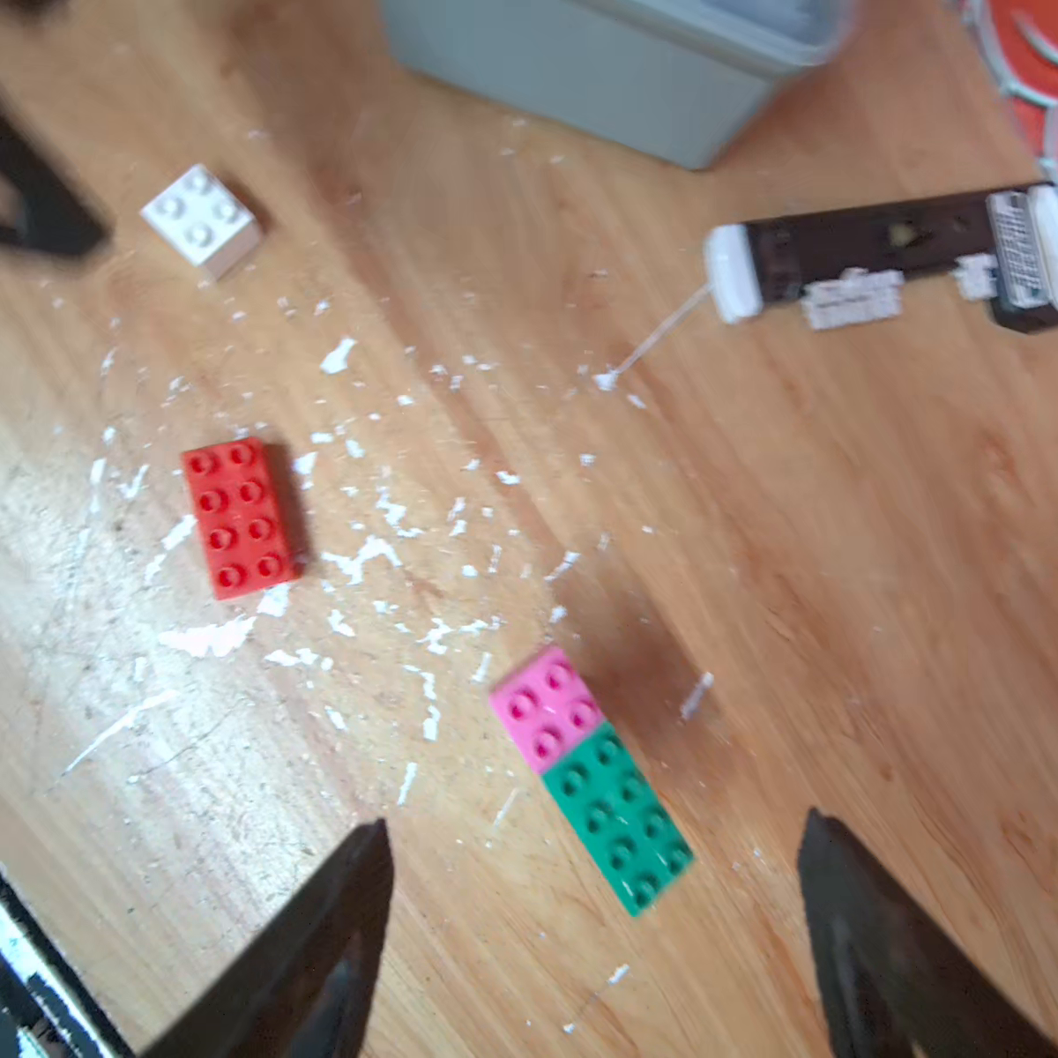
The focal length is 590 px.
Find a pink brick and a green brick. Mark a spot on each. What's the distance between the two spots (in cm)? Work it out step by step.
Pink brick: pixel (541, 703), depth ≈ 21.6 cm
Green brick: pixel (642, 853), depth ≈ 22.2 cm
Offset across the image ≈ 6.6 cm
Depth offset = 22.2 - 21.6 = 0.6 cm
Straight-line distance = √(offset across the image² + depth offset²) = √(6.6² + 0.6²) = 6.6 cm
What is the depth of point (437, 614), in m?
0.302
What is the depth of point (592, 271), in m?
0.335
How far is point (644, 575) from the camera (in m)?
0.332
